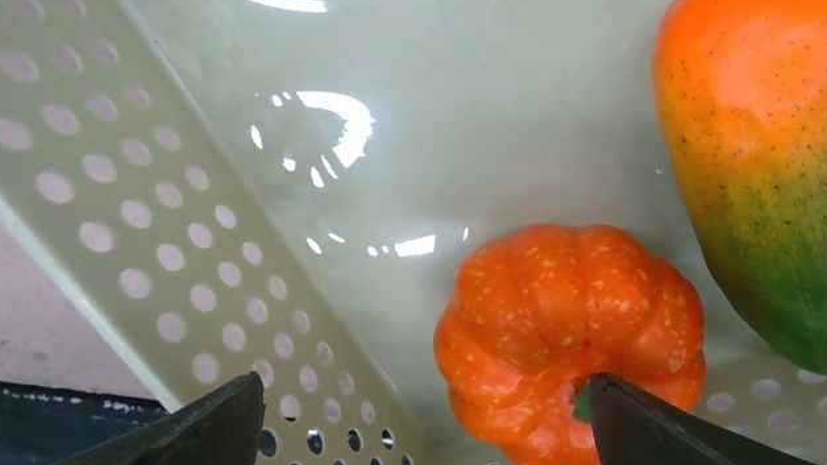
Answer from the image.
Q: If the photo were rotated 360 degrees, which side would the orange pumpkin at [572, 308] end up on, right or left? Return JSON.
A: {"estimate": "right"}
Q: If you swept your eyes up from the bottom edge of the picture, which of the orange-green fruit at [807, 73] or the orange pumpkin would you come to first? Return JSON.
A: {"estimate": "the orange pumpkin"}
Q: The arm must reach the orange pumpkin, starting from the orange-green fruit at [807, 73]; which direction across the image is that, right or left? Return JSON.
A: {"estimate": "left"}
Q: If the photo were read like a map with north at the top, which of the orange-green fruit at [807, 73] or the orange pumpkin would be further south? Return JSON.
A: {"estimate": "the orange pumpkin"}
